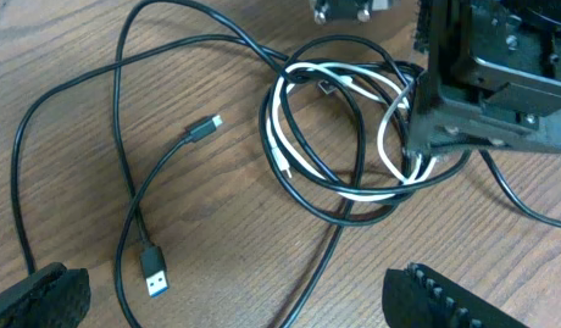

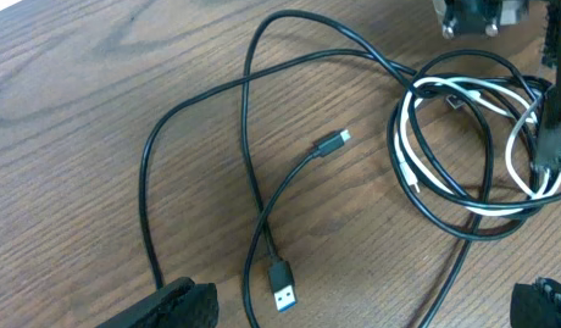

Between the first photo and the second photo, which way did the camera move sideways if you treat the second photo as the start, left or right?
Right.
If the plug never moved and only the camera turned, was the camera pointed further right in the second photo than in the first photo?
No.
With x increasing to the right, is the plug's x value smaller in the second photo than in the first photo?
No.
